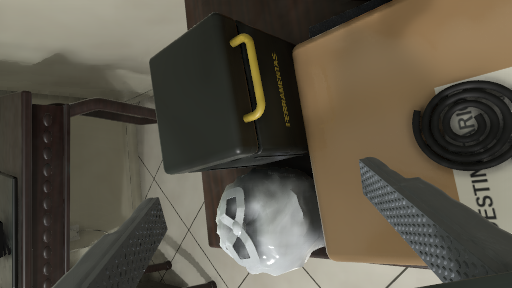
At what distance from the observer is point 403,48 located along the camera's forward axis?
0.959 feet

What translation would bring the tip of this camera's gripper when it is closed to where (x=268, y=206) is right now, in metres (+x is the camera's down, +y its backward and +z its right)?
(0.040, -0.166, 0.011)

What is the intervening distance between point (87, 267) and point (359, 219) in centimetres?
25.8

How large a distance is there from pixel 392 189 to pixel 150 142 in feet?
6.829

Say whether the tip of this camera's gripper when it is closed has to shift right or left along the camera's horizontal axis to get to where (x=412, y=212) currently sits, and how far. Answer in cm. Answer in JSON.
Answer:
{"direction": "right", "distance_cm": 6.2}

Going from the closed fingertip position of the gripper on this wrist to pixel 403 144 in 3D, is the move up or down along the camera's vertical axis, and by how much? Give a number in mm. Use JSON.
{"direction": "up", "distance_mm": 33}

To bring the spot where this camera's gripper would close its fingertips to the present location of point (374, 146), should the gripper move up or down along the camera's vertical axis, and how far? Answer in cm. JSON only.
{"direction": "up", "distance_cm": 3.1}

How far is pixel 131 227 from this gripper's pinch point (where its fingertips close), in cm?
8.0

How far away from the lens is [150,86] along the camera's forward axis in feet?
6.213

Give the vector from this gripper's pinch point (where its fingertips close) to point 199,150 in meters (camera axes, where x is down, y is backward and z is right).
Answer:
(-0.026, -0.129, -0.062)

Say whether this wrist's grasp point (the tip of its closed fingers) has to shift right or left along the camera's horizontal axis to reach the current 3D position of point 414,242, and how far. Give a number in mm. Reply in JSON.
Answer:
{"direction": "right", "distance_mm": 64}

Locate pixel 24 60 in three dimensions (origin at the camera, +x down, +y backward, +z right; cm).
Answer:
(-34.9, -133.3, -96.8)

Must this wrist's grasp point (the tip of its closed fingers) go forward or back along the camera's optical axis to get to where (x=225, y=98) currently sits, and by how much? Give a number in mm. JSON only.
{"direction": "forward", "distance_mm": 104}

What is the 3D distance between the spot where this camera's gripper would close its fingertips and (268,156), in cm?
16.0

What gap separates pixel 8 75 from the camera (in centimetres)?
147.6

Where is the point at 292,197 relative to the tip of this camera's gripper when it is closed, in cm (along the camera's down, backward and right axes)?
(2.9, -16.4, 3.9)

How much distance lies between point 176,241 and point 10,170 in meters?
1.026

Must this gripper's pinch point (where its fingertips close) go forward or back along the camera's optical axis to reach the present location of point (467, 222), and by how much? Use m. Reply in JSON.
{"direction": "back", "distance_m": 0.096}

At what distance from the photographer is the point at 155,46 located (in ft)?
4.404

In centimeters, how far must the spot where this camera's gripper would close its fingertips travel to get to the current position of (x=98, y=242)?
9.6
